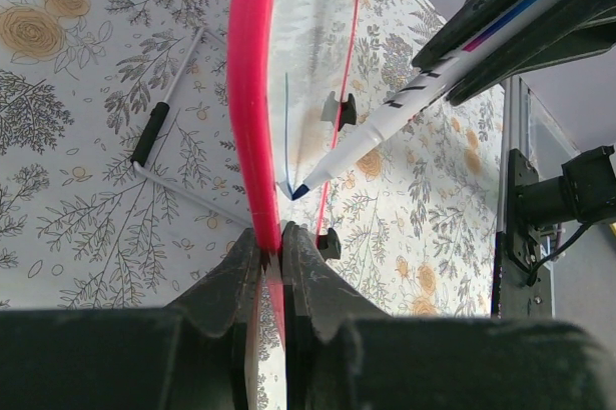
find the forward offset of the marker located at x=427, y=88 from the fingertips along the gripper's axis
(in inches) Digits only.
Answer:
1.1
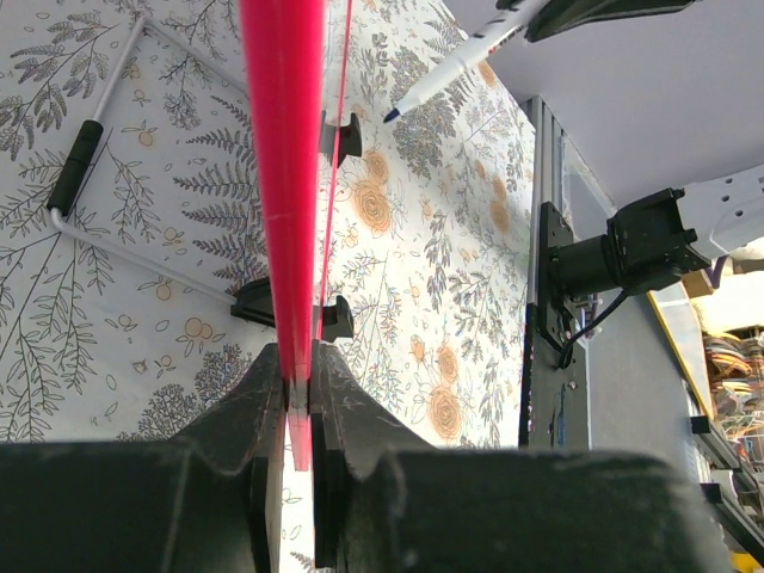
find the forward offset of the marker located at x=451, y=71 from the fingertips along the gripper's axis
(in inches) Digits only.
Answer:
4.2
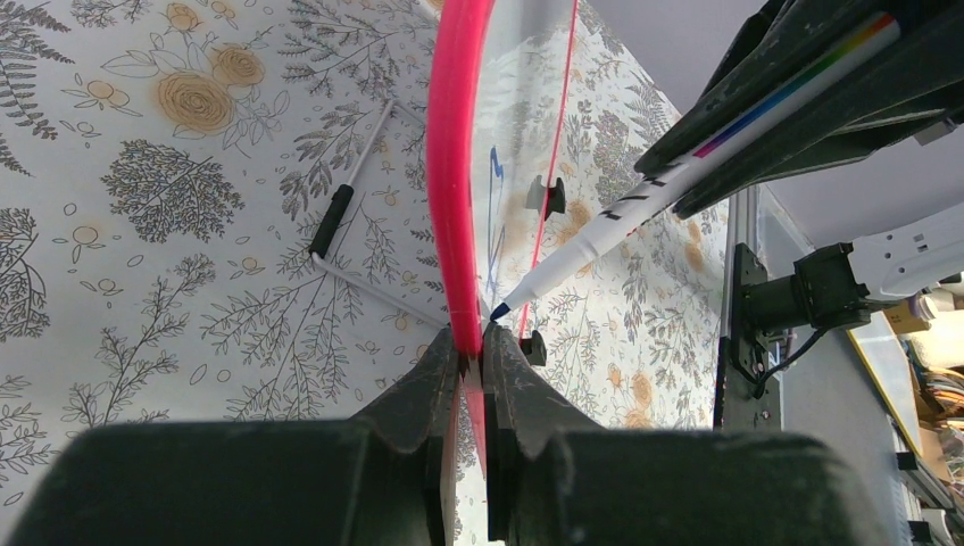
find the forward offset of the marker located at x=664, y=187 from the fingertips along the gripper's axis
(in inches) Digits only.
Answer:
0.8
